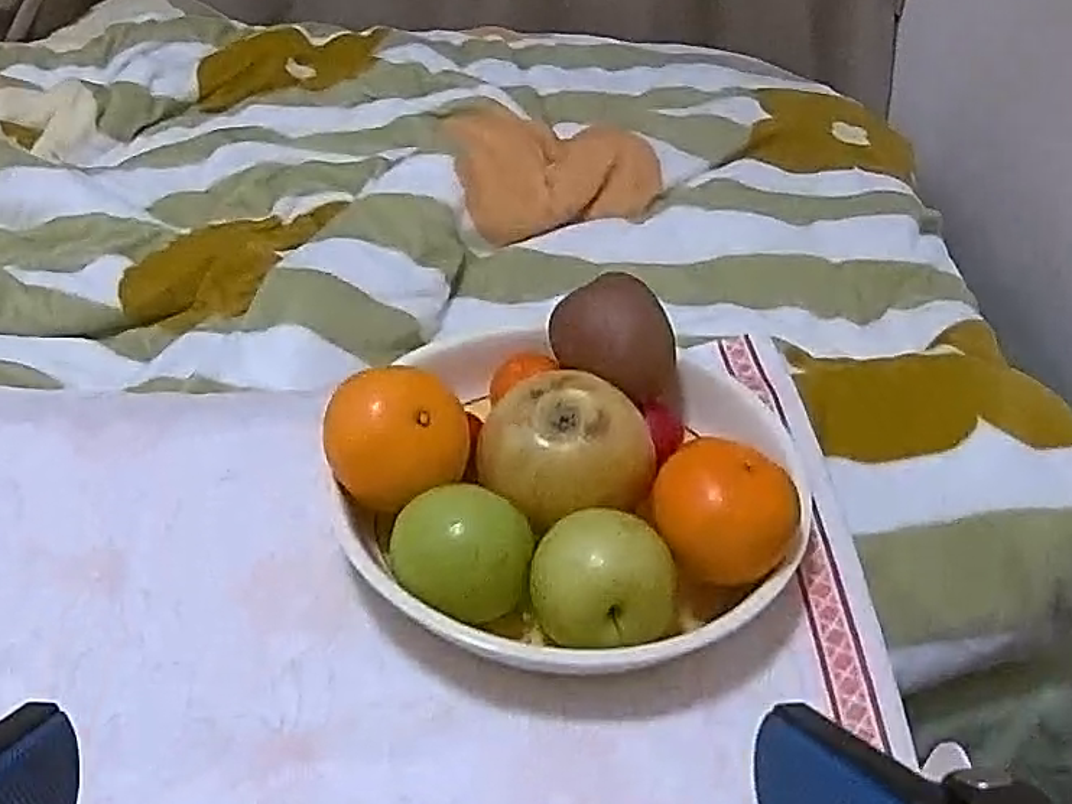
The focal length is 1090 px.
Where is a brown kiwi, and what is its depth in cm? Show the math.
Position in the image: (613, 329)
Edge pixels: (561, 302), (675, 359)
Size in pixels = √((675 - 561)² + (359 - 302)²) = 127 px
Actual size ≈ 5.7 cm
Distance = focal length × actual size / size in pixels = 1090 × 5.7 / 127 = 48.9 cm
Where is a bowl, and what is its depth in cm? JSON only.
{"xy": [718, 409], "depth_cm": 47.7}
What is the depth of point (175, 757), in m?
0.376
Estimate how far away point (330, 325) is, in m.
0.810
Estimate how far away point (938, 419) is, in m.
0.635
